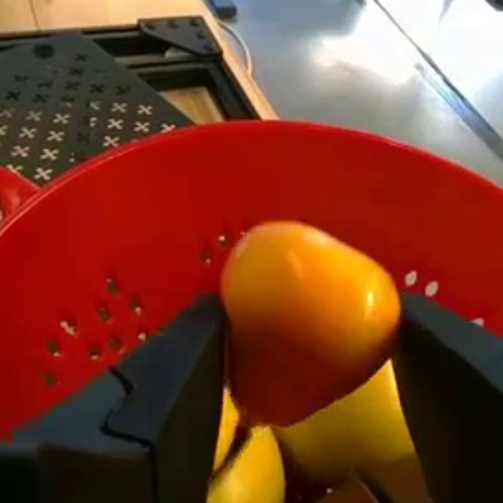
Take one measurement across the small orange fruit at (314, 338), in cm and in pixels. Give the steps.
True size ≈ 3.0 cm
Endpoints: (303, 225), (321, 408)
Apparent size = √((321 - 303)² + (408 - 225)²) = 184 px
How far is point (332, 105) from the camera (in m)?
1.99
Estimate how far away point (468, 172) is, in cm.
15.3
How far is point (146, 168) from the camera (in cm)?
14.6
